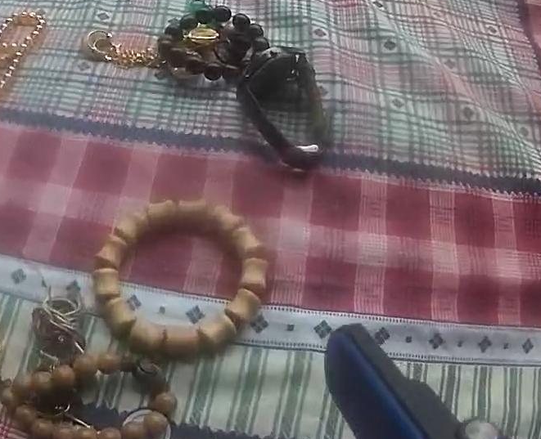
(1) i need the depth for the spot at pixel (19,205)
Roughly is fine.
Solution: 0.26 metres.
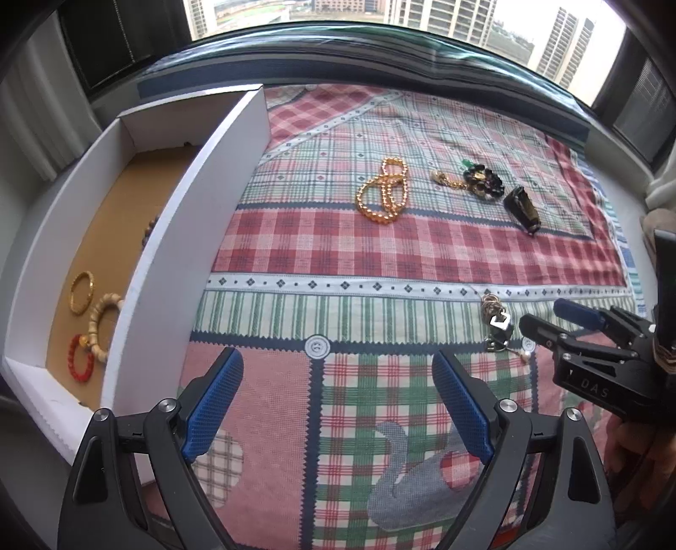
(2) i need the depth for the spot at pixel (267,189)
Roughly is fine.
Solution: 0.31 metres.
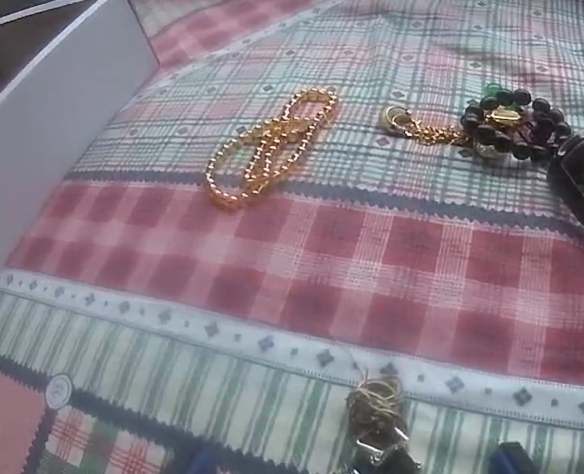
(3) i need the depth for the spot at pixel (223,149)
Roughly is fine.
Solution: 0.33 metres.
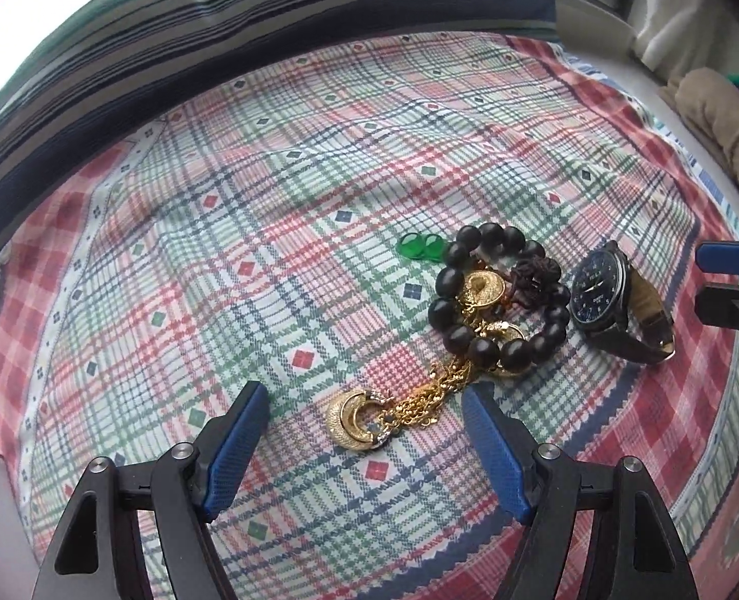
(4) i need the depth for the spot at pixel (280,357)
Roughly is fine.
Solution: 0.12 metres.
